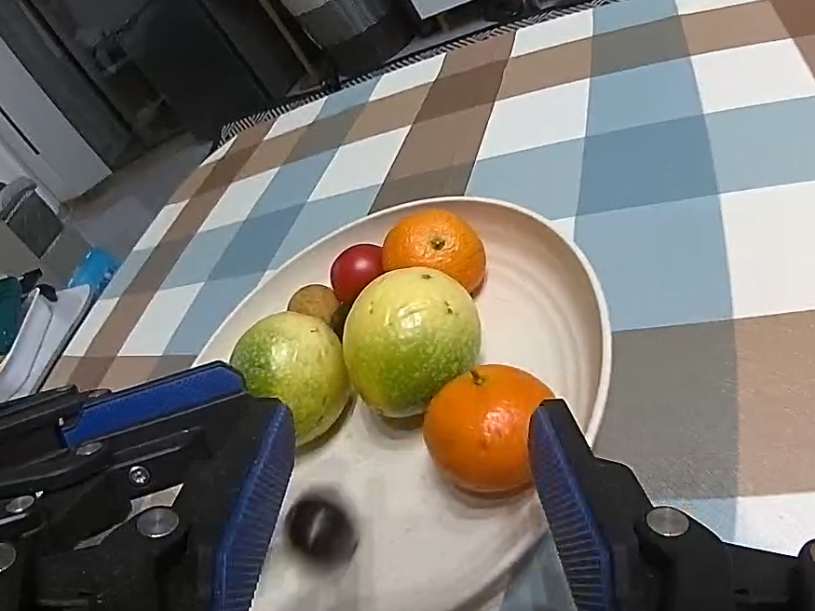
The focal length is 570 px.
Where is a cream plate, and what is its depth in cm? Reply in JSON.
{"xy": [432, 547], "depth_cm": 16.8}
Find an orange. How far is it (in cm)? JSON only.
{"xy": [479, 416], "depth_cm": 15.7}
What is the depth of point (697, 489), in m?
0.142
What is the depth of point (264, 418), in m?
0.111
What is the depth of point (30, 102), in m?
2.608
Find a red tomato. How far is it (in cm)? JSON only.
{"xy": [360, 256], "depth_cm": 24.8}
